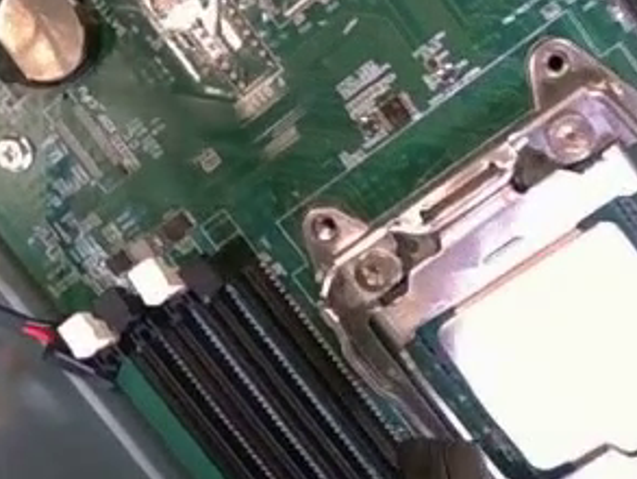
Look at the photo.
How far back from the lens is the cpu seen at (570, 345)? Answer in a sentence. -> From the viewpoint of this photo, the cpu seen at (570, 345) is 16.6 cm away.
Along the viewing direction, how far away is the round coin battery seen at (40, 31)? Answer in a sentence. -> The camera sees the round coin battery seen at (40, 31) at a depth of 17.7 cm.
What distance separates pixel (194, 379) from the camera? Answer in a sentence. -> From the lens, pixel (194, 379) is about 19.2 cm away.
Need to know if pixel (457, 66) is further from the camera than pixel (90, 416). Yes or no? -> no
Give me the depth of pixel (401, 399). Answer in a sentence. -> From where the picture was taken, pixel (401, 399) is about 18.1 cm away.
Q: distance between the cpu seen at (570, 345) and the round coin battery seen at (40, 31)? Answer in a sentence. -> The cpu seen at (570, 345) and the round coin battery seen at (40, 31) are 12.4 cm apart.
Can you tell how far pixel (496, 347) is from the camera? Answer in a sentence. -> The camera's distance to pixel (496, 347) comes out to 17.0 cm.
Judge whether pixel (59, 114) lies more than 40 cm away from the camera. Yes or no? -> no
